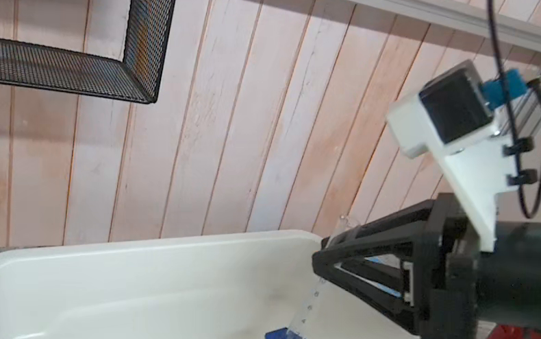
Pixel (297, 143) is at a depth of 28.6 in.
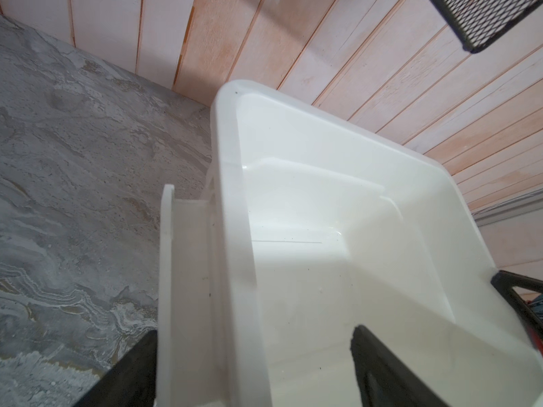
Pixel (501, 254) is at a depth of 27.8 in.
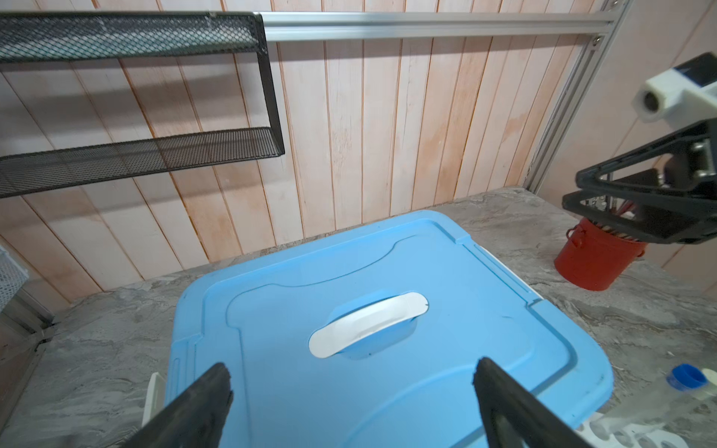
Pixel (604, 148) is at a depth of 24.1 in.
